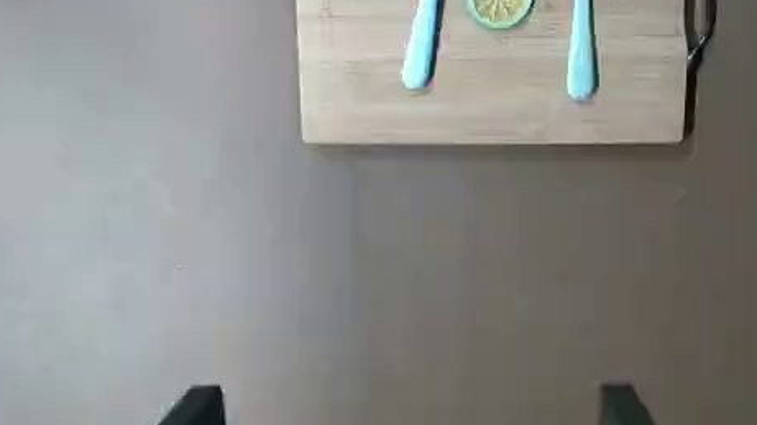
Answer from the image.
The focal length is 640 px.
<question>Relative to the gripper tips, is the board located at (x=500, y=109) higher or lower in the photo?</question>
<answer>higher</answer>
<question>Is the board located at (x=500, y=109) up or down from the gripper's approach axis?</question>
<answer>up</answer>
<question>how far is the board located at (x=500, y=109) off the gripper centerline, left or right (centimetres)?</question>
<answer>4.8 centimetres right</answer>
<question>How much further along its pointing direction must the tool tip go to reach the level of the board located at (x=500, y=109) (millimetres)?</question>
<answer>405 millimetres</answer>
